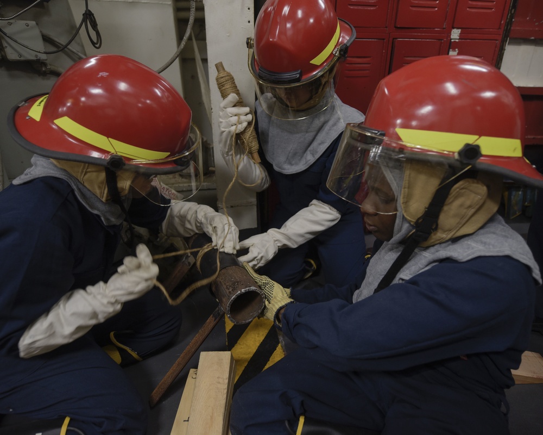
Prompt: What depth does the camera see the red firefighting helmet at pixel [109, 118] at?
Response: 657 mm

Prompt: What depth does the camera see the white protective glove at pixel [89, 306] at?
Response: 702 mm

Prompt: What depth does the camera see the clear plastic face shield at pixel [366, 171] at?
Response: 667 mm

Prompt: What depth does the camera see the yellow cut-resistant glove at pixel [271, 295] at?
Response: 800 mm

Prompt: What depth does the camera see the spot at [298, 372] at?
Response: 799 mm

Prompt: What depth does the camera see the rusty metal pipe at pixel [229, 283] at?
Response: 759 mm

